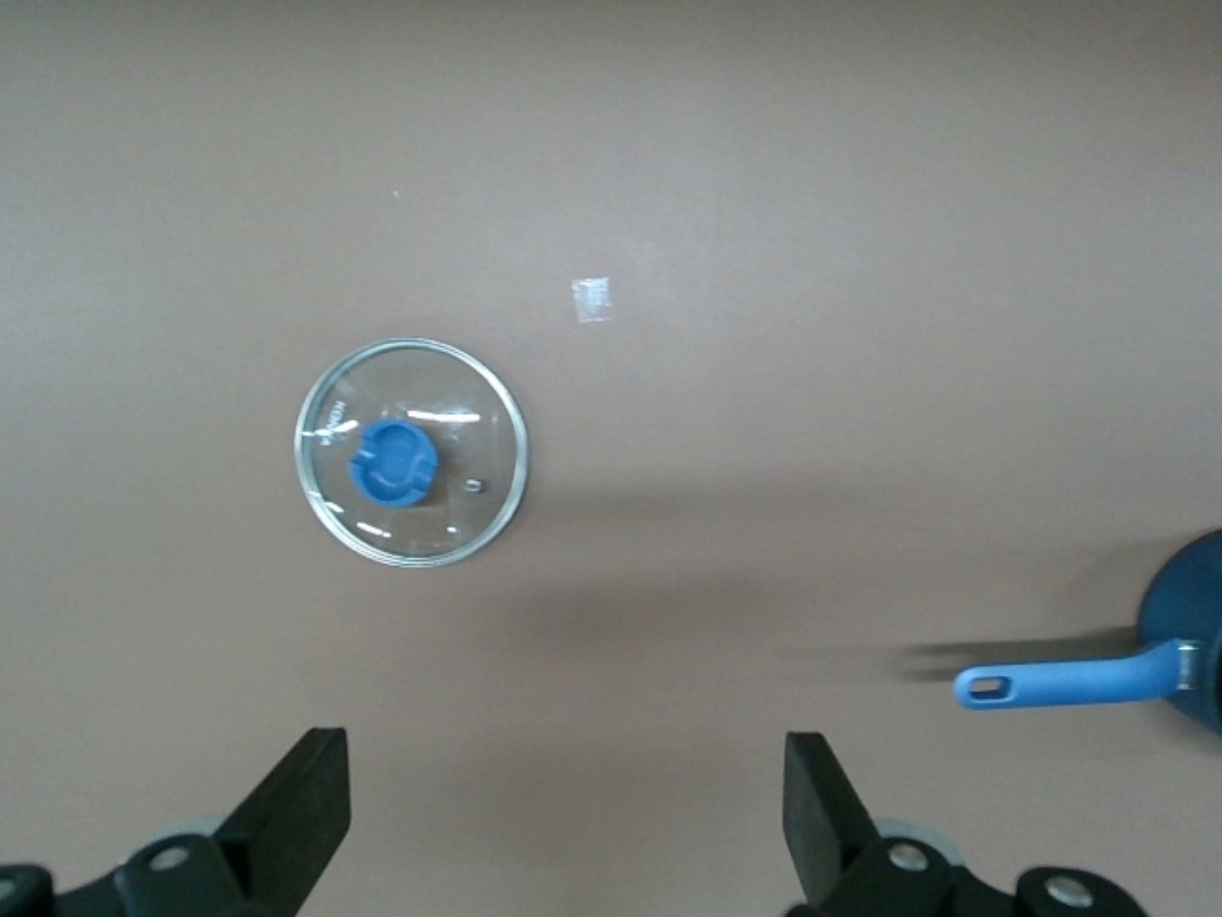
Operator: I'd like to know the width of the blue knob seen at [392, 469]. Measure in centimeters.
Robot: I'd say 5.6 centimeters.
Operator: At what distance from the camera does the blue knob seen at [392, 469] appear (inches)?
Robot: The blue knob seen at [392, 469] sits about 20.1 inches away.
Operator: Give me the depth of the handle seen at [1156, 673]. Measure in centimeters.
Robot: That's 47.5 centimeters.
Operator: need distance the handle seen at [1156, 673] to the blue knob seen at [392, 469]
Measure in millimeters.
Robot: About 523 millimeters, straight-line.
